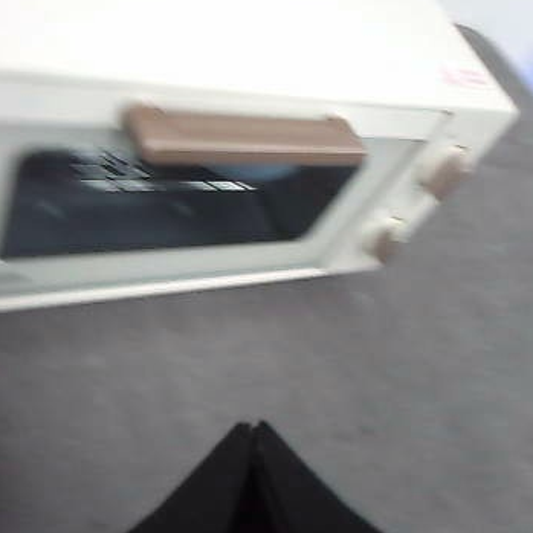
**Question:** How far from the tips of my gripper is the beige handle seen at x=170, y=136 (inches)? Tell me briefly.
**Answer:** roughly 8.7 in

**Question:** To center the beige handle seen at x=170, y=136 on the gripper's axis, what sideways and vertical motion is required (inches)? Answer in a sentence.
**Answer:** Go 1.5 in left and 1.3 in up.

